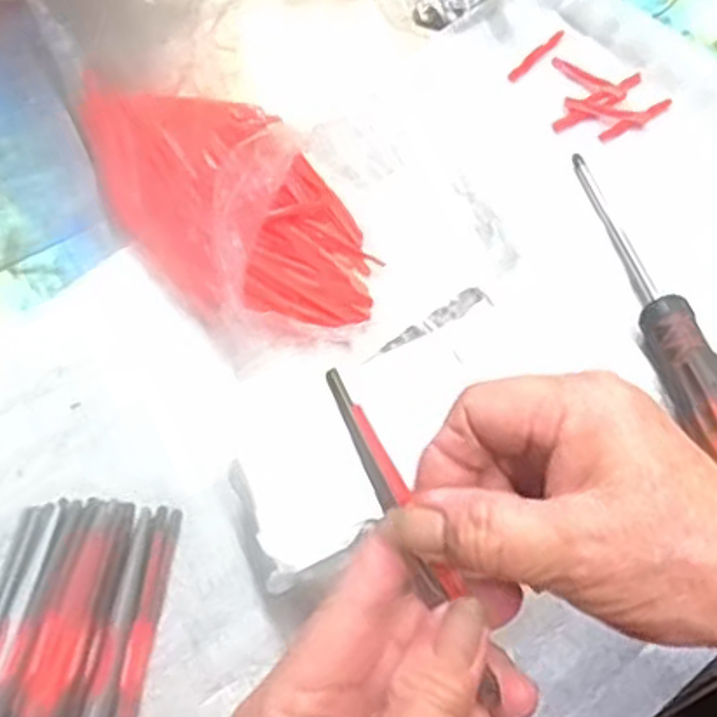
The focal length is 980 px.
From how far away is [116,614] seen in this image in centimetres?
39.6

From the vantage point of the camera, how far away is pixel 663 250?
0.45 metres

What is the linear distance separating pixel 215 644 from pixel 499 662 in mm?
149

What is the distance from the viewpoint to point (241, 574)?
407 mm

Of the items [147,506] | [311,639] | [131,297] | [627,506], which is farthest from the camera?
[131,297]

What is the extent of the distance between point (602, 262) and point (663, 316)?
1.83 inches

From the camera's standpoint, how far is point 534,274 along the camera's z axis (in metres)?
0.45

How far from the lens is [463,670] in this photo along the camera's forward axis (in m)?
0.27

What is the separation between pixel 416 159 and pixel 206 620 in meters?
0.24

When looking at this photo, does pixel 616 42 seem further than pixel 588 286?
Yes

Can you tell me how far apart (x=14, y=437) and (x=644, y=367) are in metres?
0.28

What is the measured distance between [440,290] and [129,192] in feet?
0.53

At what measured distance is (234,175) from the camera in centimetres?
42.0

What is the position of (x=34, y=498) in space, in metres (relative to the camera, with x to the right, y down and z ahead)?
(-0.135, 0.058, 0.434)

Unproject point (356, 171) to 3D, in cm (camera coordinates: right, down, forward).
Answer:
(-0.1, -9.5, 49.2)

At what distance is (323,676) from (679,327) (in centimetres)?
22.7

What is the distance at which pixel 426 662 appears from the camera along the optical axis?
10.69 inches

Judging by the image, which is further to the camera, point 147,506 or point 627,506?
point 147,506

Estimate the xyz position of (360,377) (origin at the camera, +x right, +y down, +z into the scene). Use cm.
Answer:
(0.1, 0.8, 43.7)

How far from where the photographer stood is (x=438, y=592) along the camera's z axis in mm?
281

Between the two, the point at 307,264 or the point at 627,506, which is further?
the point at 307,264

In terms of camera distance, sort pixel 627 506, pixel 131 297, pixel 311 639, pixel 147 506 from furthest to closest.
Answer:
pixel 131 297 → pixel 147 506 → pixel 311 639 → pixel 627 506

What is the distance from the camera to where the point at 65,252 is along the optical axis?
1.614 ft
